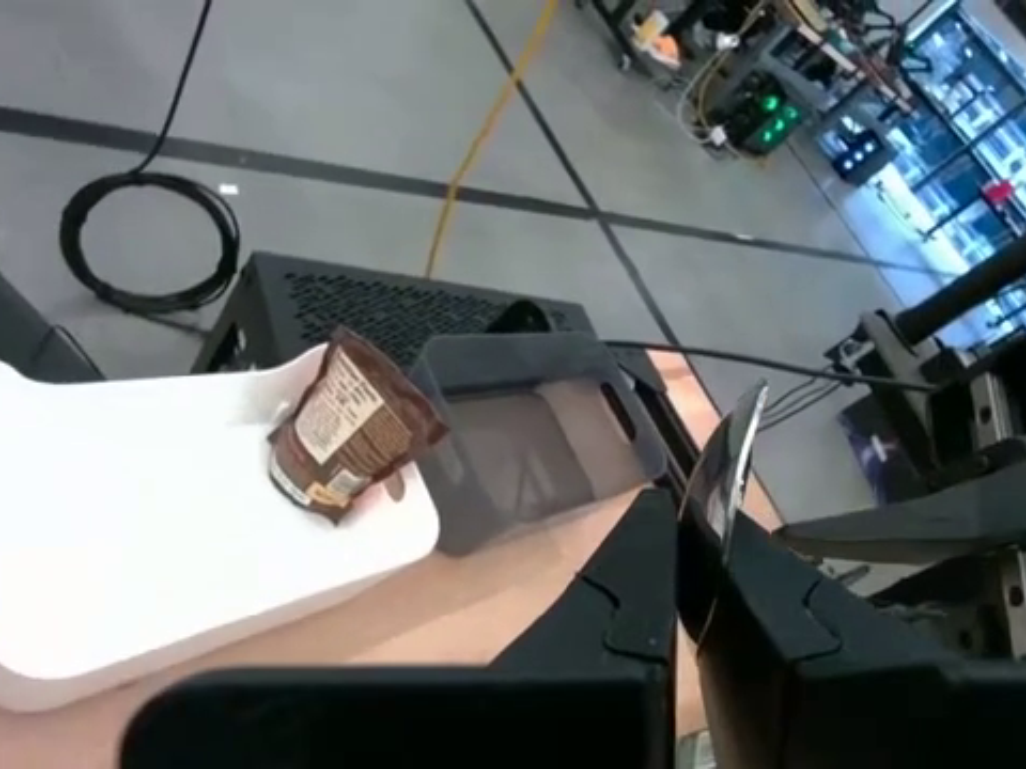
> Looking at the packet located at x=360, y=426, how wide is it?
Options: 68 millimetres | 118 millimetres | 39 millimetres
68 millimetres
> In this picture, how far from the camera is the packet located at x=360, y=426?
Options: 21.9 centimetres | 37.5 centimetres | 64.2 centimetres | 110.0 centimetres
37.5 centimetres
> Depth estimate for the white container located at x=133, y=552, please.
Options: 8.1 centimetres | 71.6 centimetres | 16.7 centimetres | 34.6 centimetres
34.6 centimetres
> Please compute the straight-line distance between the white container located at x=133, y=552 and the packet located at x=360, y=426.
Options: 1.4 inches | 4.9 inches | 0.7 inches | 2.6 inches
4.9 inches
